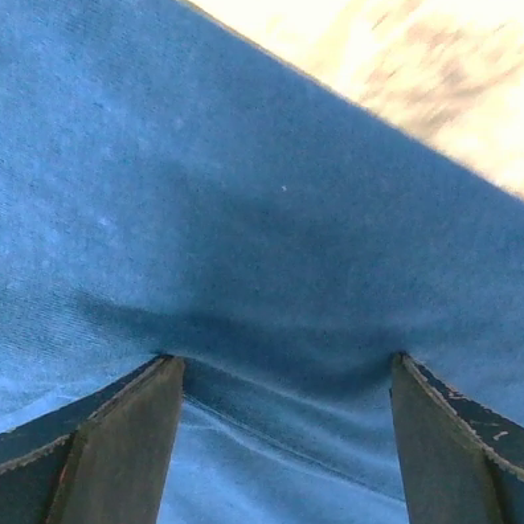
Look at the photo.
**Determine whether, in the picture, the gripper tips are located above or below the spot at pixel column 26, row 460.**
above

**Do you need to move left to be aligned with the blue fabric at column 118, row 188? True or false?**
true

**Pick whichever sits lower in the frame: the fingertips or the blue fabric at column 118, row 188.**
the fingertips

